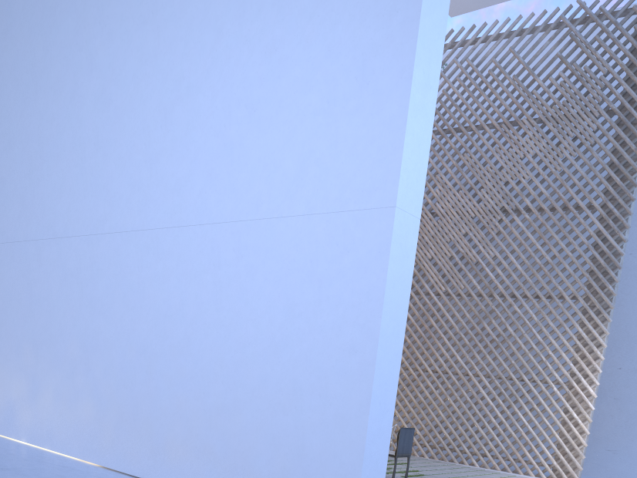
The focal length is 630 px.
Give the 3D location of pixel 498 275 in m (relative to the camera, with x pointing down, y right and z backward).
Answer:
(0.35, 1.76, -6.58)

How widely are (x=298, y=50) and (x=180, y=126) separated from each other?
804 mm

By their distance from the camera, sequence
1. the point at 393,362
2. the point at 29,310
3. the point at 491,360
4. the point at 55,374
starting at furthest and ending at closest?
the point at 491,360 → the point at 29,310 → the point at 55,374 → the point at 393,362

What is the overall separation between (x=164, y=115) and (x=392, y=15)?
141cm

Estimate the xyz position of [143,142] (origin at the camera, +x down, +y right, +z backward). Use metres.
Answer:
(-0.48, -0.96, -3.95)

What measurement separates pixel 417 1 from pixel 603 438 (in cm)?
522

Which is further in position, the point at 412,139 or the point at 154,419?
the point at 154,419

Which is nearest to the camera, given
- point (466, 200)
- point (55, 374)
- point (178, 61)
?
point (178, 61)

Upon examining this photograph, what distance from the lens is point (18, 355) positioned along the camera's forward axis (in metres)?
4.56

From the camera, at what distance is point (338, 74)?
311 centimetres

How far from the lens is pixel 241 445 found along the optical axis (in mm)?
3020

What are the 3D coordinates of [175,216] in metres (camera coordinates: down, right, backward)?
(-0.10, -0.75, -3.66)

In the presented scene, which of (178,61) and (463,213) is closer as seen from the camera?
(178,61)

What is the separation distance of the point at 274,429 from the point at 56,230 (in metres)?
2.29

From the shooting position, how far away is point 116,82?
420 cm

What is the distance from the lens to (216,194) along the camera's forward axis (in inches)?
137

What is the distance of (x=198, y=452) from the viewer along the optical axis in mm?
3206

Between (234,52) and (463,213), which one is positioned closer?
(234,52)

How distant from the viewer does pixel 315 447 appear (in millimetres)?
2735

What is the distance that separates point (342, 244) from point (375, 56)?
0.71 m

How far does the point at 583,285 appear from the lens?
6.06 m

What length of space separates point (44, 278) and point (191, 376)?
1.65m

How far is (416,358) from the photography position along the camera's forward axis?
22.4 feet
